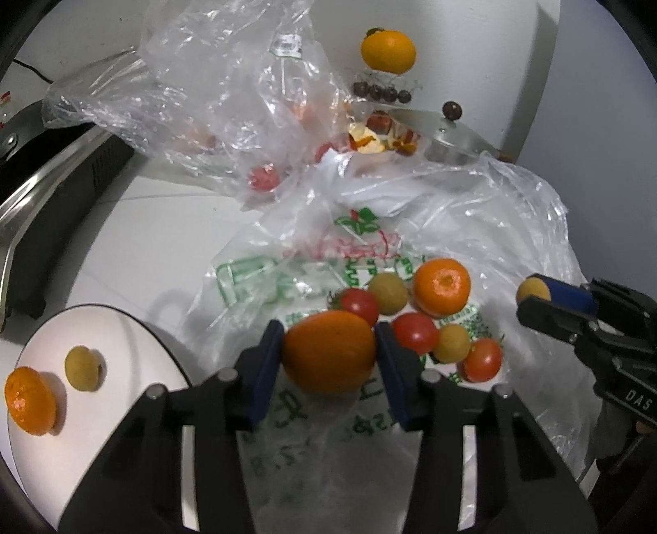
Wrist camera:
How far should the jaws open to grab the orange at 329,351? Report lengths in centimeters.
I'd say 4.1 cm.

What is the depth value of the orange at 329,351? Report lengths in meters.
That's 0.098 m.

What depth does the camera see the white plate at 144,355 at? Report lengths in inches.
Estimated at 3.8 in.

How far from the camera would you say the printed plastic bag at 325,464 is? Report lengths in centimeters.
Somewhere near 9.6 cm.

